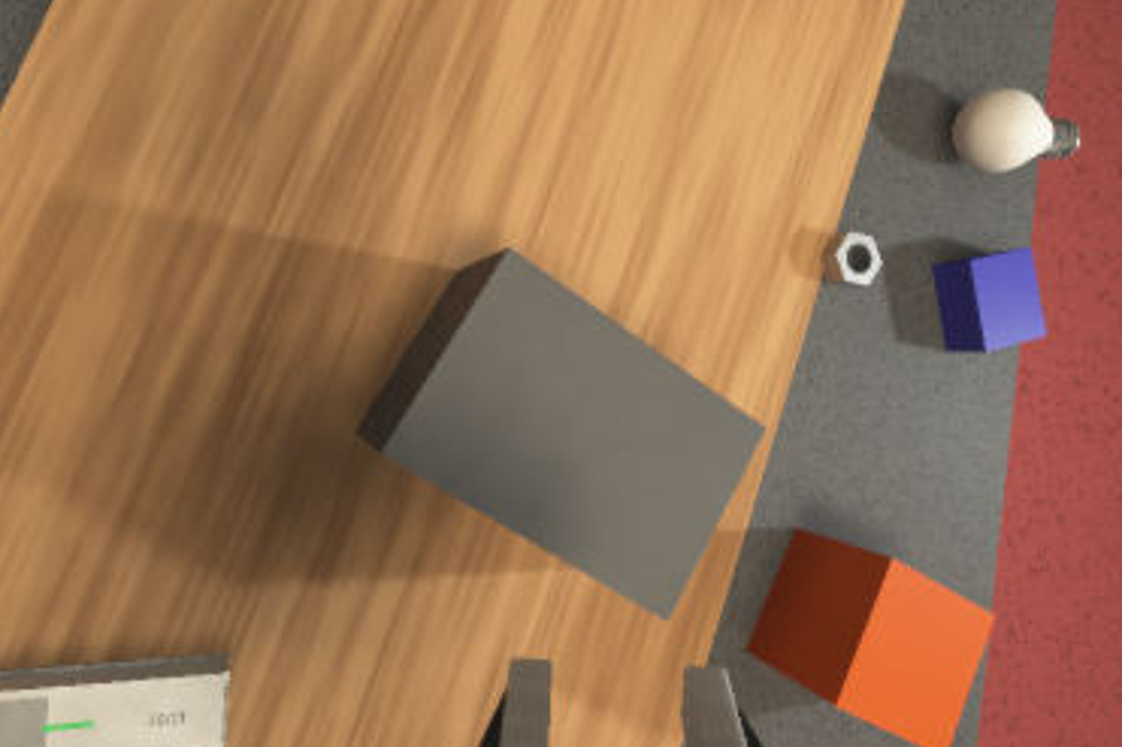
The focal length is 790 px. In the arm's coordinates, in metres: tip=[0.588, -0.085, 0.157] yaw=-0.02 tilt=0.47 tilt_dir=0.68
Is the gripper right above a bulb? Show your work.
Bulb: at (1008, 131)
Spot straight below the gripper: (451, 533)
Error right in the picture ~ 0.212 m
Error up in the picture ~ 0.155 m
Picture right, in the arm's axes = (cos(yaw), sin(yaw)) = (cos(-0.02), sin(-0.02)) = (1.000, -0.020)
Picture up, in the arm's axes = (-sin(yaw), cos(yaw)) = (0.020, 1.000)
Move = error right * picture right + error up * picture up = 0.212 * (1.000, -0.020) + 0.155 * (0.020, 1.000) = (0.215, 0.151) m
New position = tip + move = (0.588, -0.085) + (0.215, 0.151) = (0.803, 0.066) m
Distance to move = sqrt(0.215**2 + 0.151**2) = 0.263 m
Lined up (within 0.02 m)? 0.263 >= 0.02, so no
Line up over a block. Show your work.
Block: at (564, 430)
Spot straight below the gripper: (451, 533)
Error right in the picture ~ 0.016 m
Error up in the picture ~ 0.038 m
Picture right, in the arm's axes = (cos(yaw), sin(yaw)) = (cos(-0.02), sin(-0.02)) = (1.000, -0.020)
Picture up, in the arm's axes = (-sin(yaw), cos(yaw)) = (0.020, 1.000)
Move = error right * picture right + error up * picture up = 0.016 * (1.000, -0.020) + 0.038 * (0.020, 1.000) = (0.017, 0.038) m
New position = tip + move = (0.588, -0.085) + (0.017, 0.038) = (0.605, -0.047) m
Distance to move = sqrt(0.017**2 + 0.038**2) = 0.042 m
Lined up to begin with (within 0.02 m)? 0.042 >= 0.02, so no
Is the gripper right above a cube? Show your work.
Cube: at (872, 636)
Spot straight below the gripper: (451, 533)
Error right in the picture ~ 0.131 m
Error up in the picture ~ -0.028 m
Picture right, in the arm's axes = (cos(yaw), sin(yaw)) = (cos(-0.02), sin(-0.02)) = (1.000, -0.020)
Picture up, in the arm's axes = (-sin(yaw), cos(yaw)) = (0.020, 1.000)
Move = error right * picture right + error up * picture up = 0.131 * (1.000, -0.020) + (-0.028) * (0.020, 1.000) = (0.130, -0.031) m
New position = tip + move = (0.588, -0.085) + (0.130, -0.031) = (0.718, -0.116) m
Distance to move = sqrt(0.130**2 + (-0.031)**2) = 0.134 m
Lined up (within 0.02 m)? 0.134 >= 0.02, so no
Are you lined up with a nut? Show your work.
Nut: at (860, 258)
Spot straight below the gripper: (451, 533)
Error right in the picture ~ 0.161 m
Error up in the picture ~ 0.103 m
Picture right, in the arm's axes = (cos(yaw), sin(yaw)) = (cos(-0.02), sin(-0.02)) = (1.000, -0.020)
Picture up, in the arm's axes = (-sin(yaw), cos(yaw)) = (0.020, 1.000)
Move = error right * picture right + error up * picture up = 0.161 * (1.000, -0.020) + 0.103 * (0.020, 1.000) = (0.163, 0.100) m
New position = tip + move = (0.588, -0.085) + (0.163, 0.100) = (0.751, 0.015) m
Distance to move = sqrt(0.163**2 + 0.100**2) = 0.191 m
Lined up (within 0.02 m)? 0.191 >= 0.02, so no
